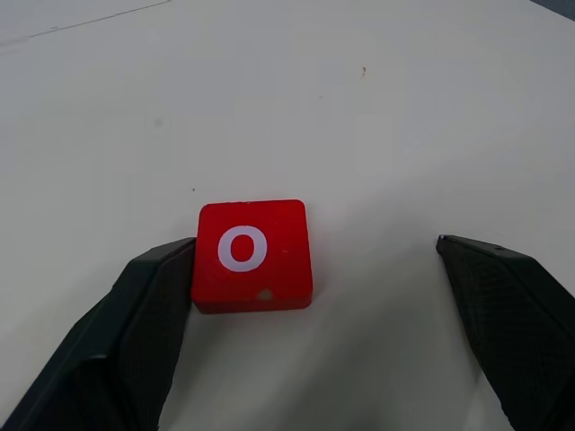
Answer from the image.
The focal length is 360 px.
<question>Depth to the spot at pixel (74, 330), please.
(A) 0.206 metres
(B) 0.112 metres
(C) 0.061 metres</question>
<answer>C</answer>
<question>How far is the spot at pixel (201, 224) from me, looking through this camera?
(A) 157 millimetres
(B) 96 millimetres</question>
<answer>B</answer>
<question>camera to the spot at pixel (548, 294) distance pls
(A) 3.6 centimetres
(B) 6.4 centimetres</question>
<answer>B</answer>
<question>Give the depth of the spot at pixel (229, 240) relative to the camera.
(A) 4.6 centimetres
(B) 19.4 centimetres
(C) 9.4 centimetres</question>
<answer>C</answer>
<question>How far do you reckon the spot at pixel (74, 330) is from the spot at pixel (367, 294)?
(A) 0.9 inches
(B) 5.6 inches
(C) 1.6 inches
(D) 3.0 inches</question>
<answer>D</answer>
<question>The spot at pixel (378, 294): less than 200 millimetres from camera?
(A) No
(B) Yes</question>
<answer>B</answer>
